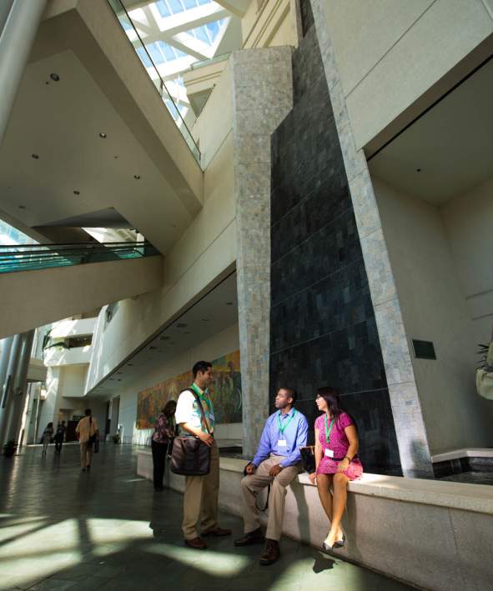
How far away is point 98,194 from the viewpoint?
11289mm

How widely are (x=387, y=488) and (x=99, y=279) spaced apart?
1096cm

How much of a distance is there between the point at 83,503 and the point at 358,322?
468 cm

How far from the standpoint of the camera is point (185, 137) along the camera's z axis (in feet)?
36.2

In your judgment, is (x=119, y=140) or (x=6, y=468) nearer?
(x=119, y=140)

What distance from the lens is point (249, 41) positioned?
1170cm

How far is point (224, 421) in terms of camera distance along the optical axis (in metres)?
12.7

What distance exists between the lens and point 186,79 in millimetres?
16016

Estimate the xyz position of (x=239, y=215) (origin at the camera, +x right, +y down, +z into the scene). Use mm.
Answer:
(-137, -1644, 7398)

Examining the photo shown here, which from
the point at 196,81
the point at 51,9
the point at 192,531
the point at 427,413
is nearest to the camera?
the point at 192,531

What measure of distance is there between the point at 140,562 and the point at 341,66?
6698mm

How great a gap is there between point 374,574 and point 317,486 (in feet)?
2.19

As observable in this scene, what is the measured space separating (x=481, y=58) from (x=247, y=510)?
5.17 m

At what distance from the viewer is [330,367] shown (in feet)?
16.2

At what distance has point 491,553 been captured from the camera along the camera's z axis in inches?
80.0

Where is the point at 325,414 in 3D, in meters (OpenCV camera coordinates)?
(0.71, 1.08, 3.25)

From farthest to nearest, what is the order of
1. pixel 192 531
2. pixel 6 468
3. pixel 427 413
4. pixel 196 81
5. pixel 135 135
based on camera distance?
pixel 196 81
pixel 6 468
pixel 135 135
pixel 427 413
pixel 192 531

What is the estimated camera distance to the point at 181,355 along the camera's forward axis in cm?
1769

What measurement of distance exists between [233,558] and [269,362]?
3568 millimetres

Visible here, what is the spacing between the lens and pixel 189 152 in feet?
35.7

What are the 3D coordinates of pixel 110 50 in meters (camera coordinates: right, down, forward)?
(-2.72, -4.91, 7.21)

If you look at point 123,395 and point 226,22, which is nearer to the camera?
point 226,22

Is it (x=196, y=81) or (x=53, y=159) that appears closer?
(x=53, y=159)
